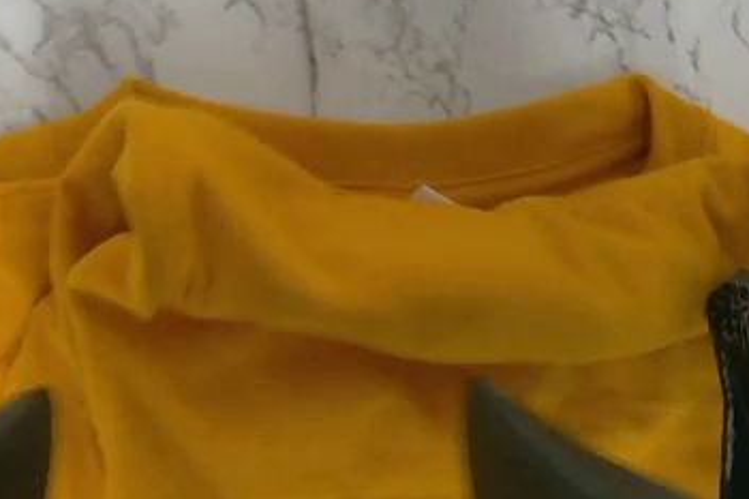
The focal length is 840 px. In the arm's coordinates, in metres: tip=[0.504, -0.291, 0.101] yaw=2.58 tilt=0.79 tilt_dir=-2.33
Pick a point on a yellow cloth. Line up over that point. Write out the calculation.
Yellow cloth: at (257, 328)
Where the gripper would land: (222, 362)
Gap right in the picture ≈ 0.008 m
Gap up in the picture ≈ 0.008 m
Picture right, in the arm's axes = (cos(yaw), sin(yaw)) = (cos(2.58), sin(2.58)) = (-0.846, 0.533)
Picture up, in the arm's axes = (-sin(yaw), cos(yaw)) = (-0.533, -0.846)
Move = gap right × picture right + gap up × picture up = 0.008 × (-0.846, 0.533) + 0.008 × (-0.533, -0.846) = (-0.011, -0.003) m
Target = tip + move = (0.504, -0.291) + (-0.011, -0.003) = (0.493, -0.294) m
Distance to move = √((-0.011)² + (-0.003)²) = 0.011 m
Lined up before moving (within 0.02 m)? 0.011 < 0.02, so yes
